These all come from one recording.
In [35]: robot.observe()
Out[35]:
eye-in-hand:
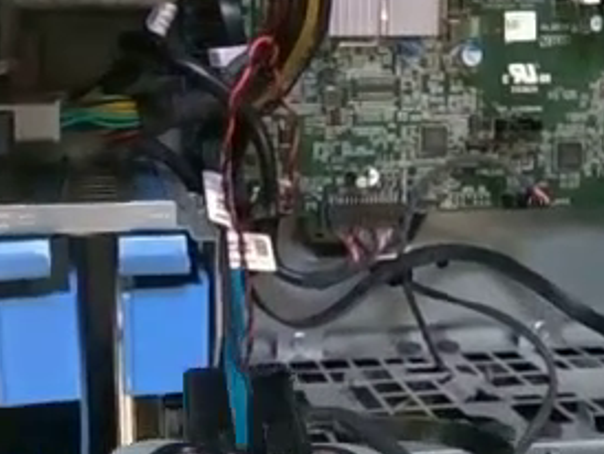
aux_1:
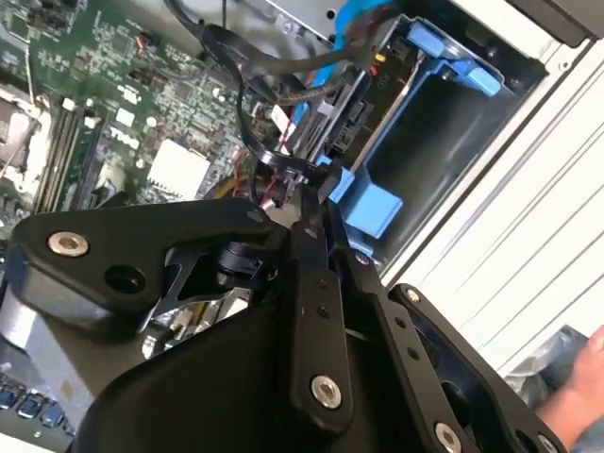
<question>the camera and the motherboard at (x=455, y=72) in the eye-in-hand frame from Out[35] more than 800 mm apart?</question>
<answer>no</answer>
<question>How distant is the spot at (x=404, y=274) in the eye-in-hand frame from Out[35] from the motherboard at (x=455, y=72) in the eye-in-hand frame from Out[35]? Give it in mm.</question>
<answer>About 83 mm.</answer>
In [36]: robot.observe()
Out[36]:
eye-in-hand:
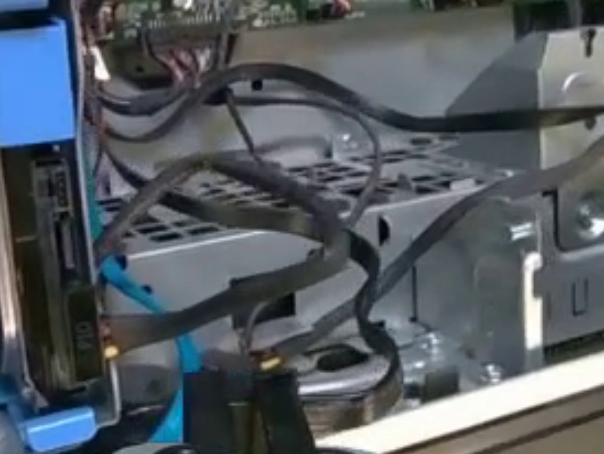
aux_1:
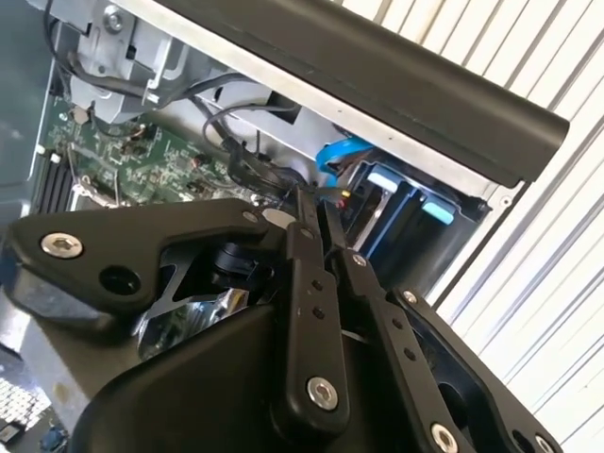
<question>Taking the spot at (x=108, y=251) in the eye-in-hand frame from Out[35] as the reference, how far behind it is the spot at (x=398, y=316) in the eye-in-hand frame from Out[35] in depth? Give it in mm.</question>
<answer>Estimated 172 mm.</answer>
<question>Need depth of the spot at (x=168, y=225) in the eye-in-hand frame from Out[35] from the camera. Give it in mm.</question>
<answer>It's roughly 204 mm from the lens.</answer>
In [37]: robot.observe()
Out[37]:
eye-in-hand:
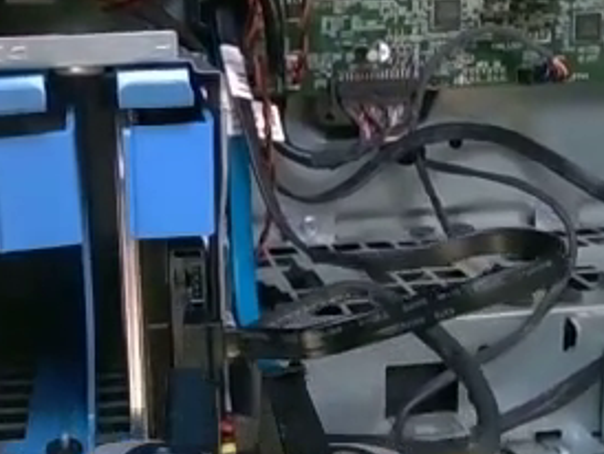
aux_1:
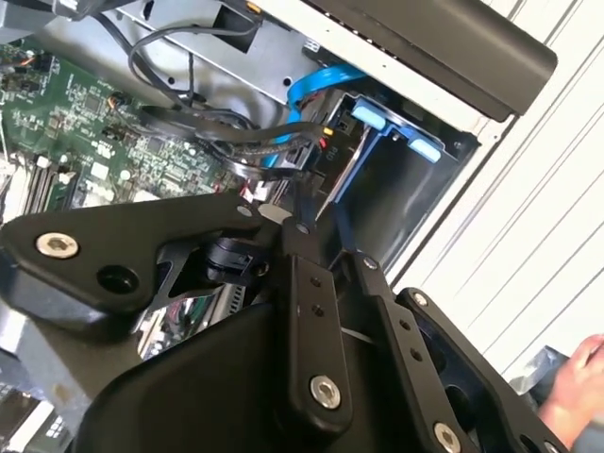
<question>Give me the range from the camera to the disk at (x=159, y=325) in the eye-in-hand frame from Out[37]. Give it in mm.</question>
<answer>I'd estimate 210 mm.</answer>
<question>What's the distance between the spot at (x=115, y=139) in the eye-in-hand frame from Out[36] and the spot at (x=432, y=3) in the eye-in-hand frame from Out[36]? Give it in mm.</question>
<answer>Approximately 160 mm.</answer>
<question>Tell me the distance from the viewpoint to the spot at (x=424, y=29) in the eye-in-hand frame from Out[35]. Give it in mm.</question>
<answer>Somewhere near 343 mm.</answer>
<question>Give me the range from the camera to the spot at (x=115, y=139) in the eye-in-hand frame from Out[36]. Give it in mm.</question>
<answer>I'd say 351 mm.</answer>
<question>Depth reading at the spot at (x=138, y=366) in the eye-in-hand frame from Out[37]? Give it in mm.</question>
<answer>Roughly 214 mm.</answer>
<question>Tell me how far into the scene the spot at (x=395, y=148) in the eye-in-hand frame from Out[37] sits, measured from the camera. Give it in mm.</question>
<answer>The depth is 347 mm.</answer>
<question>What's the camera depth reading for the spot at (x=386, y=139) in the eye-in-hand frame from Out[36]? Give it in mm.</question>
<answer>Around 402 mm.</answer>
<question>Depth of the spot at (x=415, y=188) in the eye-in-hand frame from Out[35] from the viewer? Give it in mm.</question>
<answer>358 mm, roughly.</answer>
